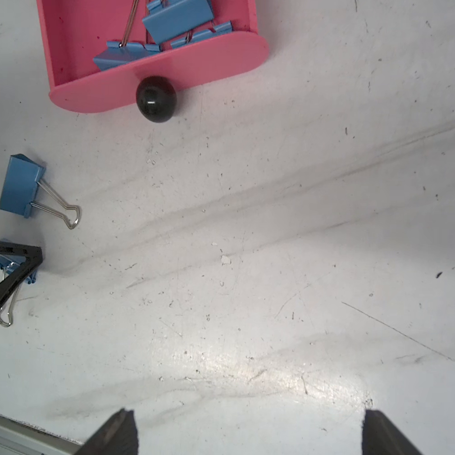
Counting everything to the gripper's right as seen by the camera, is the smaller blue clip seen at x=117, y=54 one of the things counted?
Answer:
no
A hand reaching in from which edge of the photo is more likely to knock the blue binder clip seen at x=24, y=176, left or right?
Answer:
left
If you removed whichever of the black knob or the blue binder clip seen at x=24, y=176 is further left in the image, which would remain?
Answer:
the black knob
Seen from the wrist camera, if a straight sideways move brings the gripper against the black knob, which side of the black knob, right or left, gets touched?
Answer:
right
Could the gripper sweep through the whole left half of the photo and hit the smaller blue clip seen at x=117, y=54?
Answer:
yes
